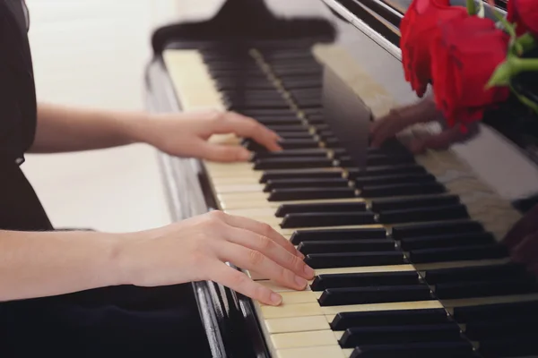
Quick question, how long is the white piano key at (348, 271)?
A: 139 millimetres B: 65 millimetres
A: 139 millimetres

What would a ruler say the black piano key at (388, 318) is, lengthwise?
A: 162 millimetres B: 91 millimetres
B: 91 millimetres

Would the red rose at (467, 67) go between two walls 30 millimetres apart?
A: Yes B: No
B: No

